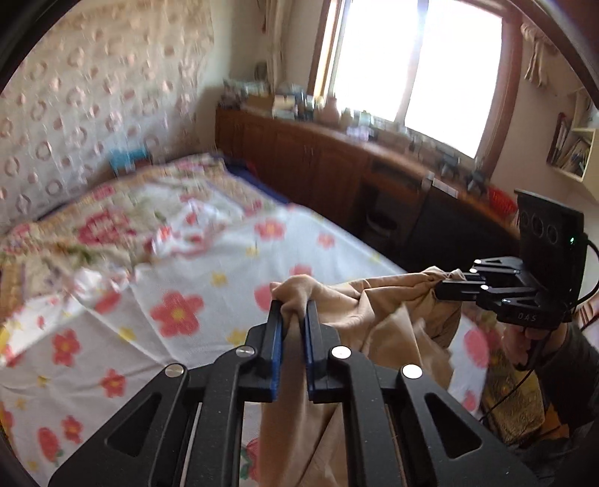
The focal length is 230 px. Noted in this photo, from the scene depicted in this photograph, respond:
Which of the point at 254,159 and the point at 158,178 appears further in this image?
the point at 254,159

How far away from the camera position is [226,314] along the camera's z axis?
0.262m

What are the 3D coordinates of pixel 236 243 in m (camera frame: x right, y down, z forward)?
(-0.091, -0.014, 0.360)

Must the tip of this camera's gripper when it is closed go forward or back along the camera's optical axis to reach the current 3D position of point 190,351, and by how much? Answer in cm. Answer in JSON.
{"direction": "forward", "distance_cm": 8.8}

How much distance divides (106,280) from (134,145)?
57.23 inches

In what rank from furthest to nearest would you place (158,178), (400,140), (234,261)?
(400,140) → (158,178) → (234,261)

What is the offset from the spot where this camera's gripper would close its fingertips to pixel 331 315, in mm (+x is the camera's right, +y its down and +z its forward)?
(24, 5, 8)

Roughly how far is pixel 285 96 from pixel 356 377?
6.067 feet

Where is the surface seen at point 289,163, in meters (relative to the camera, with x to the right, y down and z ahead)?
(-0.031, -0.613, 1.518)

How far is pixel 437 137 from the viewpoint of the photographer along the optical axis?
1217mm

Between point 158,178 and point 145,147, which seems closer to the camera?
point 158,178

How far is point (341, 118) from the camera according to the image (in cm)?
140.5

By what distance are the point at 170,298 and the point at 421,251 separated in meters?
0.811

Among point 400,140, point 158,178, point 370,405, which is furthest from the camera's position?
point 400,140

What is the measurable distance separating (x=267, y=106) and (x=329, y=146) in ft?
2.010

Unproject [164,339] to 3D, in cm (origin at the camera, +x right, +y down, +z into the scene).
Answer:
(-14.8, 9.9, 22.1)

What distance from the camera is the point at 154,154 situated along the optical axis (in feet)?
5.041

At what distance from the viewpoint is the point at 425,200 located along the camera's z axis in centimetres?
65.9

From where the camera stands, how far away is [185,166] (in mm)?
1147

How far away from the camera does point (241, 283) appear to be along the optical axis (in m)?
0.300

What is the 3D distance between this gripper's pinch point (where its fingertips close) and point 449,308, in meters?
0.158

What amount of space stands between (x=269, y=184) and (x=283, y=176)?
0.169 metres

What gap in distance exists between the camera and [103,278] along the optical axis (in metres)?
0.502

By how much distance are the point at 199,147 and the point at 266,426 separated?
2.190 metres

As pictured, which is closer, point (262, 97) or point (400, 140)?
point (400, 140)

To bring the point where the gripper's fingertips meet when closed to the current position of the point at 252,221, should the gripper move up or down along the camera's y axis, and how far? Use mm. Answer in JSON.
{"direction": "up", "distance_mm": 89}

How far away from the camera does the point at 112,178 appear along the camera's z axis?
1328 millimetres
